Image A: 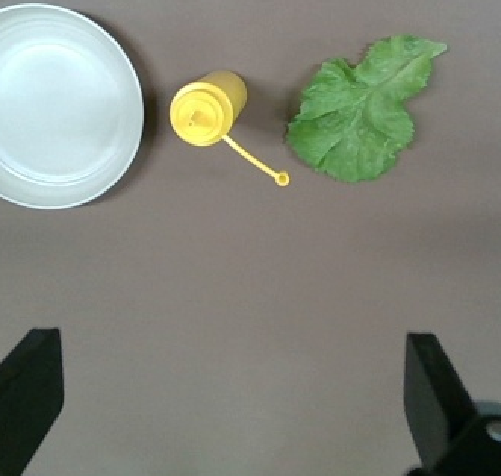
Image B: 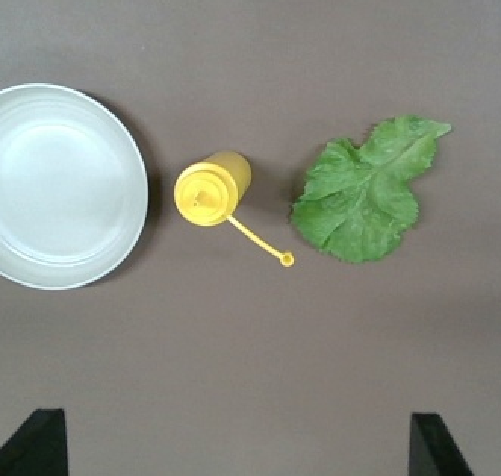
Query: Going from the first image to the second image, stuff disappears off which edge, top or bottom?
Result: Bottom
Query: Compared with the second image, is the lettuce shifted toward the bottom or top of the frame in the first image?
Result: Top
